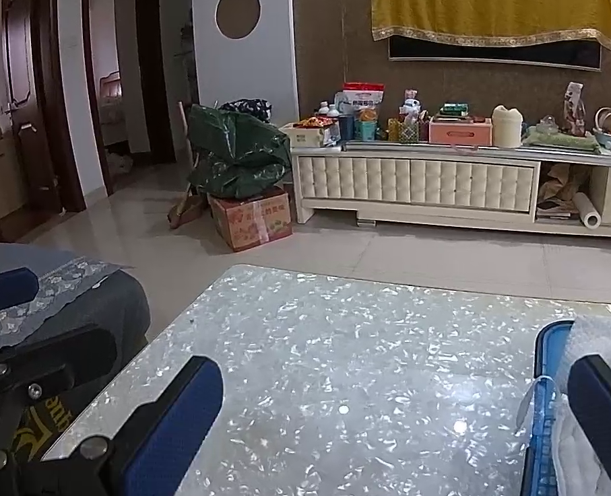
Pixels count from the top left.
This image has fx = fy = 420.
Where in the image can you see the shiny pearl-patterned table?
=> <368, 420>
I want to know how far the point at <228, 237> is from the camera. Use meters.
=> 1.90 meters or so.
